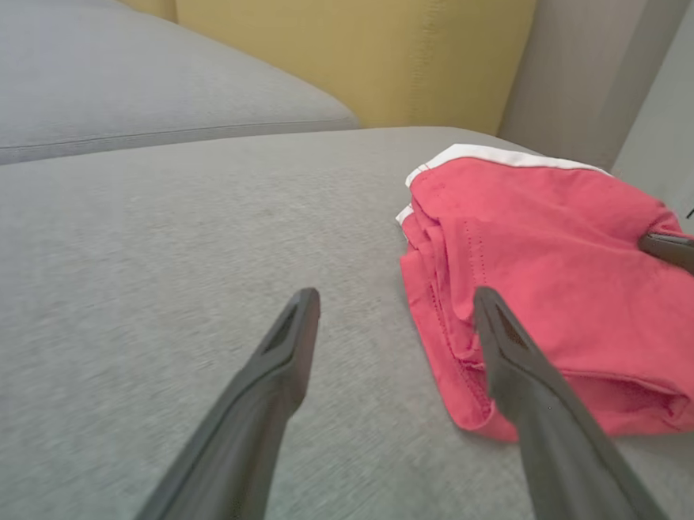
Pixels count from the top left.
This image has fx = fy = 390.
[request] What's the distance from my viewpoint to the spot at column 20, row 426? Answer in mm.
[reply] Around 125 mm.
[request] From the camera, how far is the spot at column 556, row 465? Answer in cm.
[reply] Approximately 5.9 cm.
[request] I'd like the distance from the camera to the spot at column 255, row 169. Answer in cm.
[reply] Somewhere near 29.9 cm.
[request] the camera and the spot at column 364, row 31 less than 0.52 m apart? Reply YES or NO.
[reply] NO
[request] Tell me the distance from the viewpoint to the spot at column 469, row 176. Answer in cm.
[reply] The spot at column 469, row 176 sits about 21.6 cm away.
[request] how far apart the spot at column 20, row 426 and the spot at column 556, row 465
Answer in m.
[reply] About 0.151 m.
